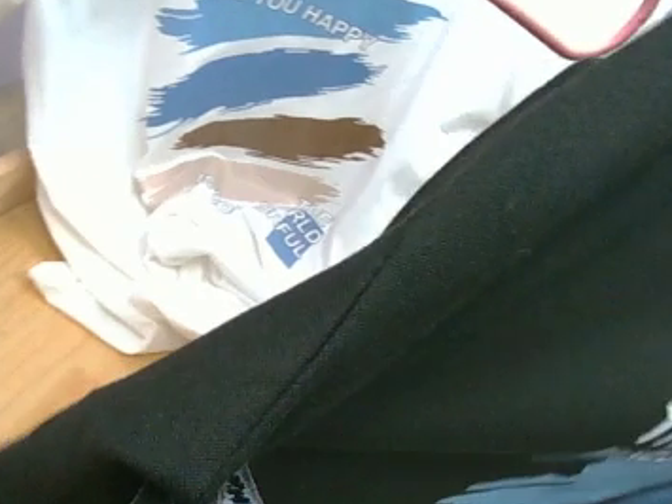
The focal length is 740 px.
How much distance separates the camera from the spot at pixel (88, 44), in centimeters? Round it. Roughly 52 cm from the viewpoint.
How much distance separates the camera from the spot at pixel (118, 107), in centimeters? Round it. Roughly 55 cm from the viewpoint.
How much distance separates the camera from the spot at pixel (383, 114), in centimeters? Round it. Roughly 57 cm from the viewpoint.
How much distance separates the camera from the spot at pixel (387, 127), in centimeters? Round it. Roughly 57 cm from the viewpoint.
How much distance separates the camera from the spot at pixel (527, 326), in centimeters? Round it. Roughly 16 cm from the viewpoint.
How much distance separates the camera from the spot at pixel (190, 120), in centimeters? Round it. Roughly 59 cm from the viewpoint.
